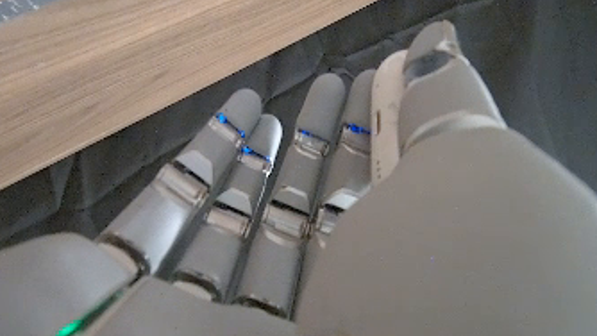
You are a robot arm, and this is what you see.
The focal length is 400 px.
Q: Given point 406,311 and point 462,43, return the one closer to the camera. Tell me briefly.
A: Between point 406,311 and point 462,43, the one more in the foreground is point 406,311.
Q: At what distance from the camera does point 184,142 appear? Round it. Tell me briefly.
A: Point 184,142 lies at roughly 54 cm from the camera.
Q: Quick one: point 197,34 or point 20,68, which is farther out from the camera? Tell me briefly.
A: Depth comparison of point 20,68 and point 197,34: the farther is point 197,34.
Q: What distance is point 152,152 from the camera at? Round it. Tell me briefly.
A: In camera coordinates, point 152,152 has a depth of 52 cm.
Q: So is point 379,313 further from the camera than 14 cm, would you say?
A: No
